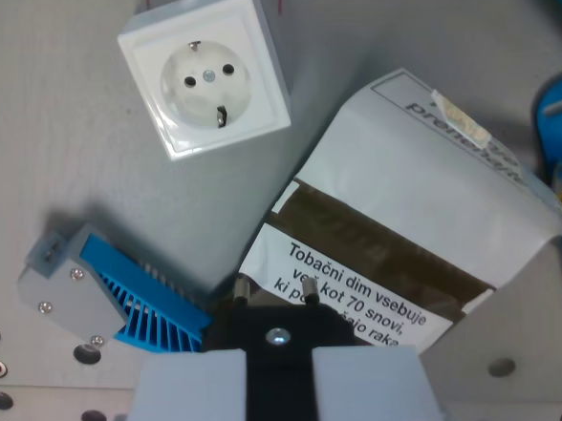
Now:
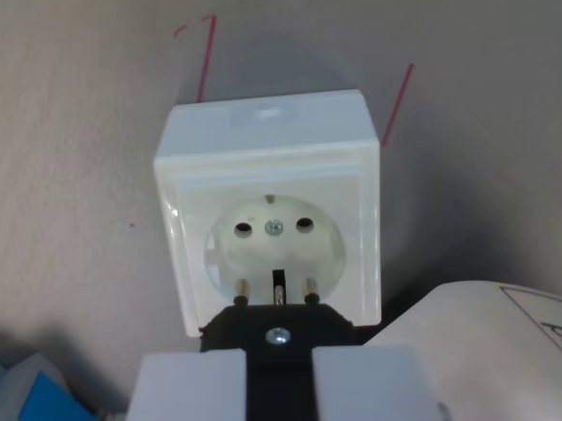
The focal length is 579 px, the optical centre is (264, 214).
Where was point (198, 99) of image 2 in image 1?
[148, 8]
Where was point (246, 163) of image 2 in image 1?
[171, 25]
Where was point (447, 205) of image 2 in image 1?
[339, 48]
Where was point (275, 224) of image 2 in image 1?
[209, 73]
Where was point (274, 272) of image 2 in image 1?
[218, 108]
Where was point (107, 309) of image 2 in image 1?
[126, 180]
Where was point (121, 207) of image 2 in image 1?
[117, 99]
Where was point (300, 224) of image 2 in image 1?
[226, 71]
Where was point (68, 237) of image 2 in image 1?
[87, 129]
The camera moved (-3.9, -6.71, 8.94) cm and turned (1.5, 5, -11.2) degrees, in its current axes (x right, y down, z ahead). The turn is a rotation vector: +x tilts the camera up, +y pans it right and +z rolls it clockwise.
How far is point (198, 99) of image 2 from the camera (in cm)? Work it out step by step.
Match in image 1: (148, 8)
Lens distortion: small
Corrected for the turn = (148, 8) rotated by (-1.5, -5, 11.2) degrees = (138, -2)
Disparity in y = -2 - 99 = -101 px
Pixels from centre = -2 - 214 = -216 px
Depth = (focal length · move down - pixels from centre · move ahead) / disparity = (579 · (-6.71) - (-216) · 8.94) / (-101) = (-3885.09 - (-1931.04)) / (-101) = -1954.05 / (-101) = 19.3 cm
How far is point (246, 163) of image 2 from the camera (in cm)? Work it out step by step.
Match in image 1: (171, 25)
Lens distortion: small
Corrected for the turn = (171, 25) rotated by (-1.5, -5, 11.2) degrees = (157, 19)
Disparity in y = 19 - 163 = -144 px
Pixels from centre = 19 - 214 = -195 px
Depth = (focal length · move down - pixels from centre · move ahead) / disparity = (579 · (-6.71) - (-195) · 8.94) / (-144) = (-3885.09 - (-1743.3)) / (-144) = -2141.79 / (-144) = 14.9 cm
